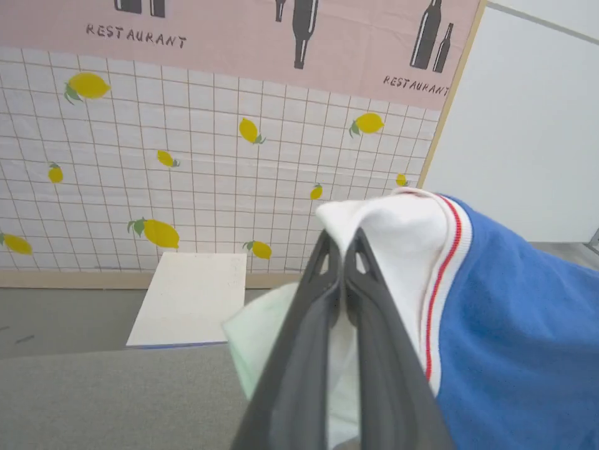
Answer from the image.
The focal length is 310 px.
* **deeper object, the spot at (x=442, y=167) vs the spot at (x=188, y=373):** the spot at (x=442, y=167)
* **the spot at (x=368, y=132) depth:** 73 cm
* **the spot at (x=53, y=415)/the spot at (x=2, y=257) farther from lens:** the spot at (x=2, y=257)
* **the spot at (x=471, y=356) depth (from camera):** 14 cm
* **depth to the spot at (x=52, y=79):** 59 cm
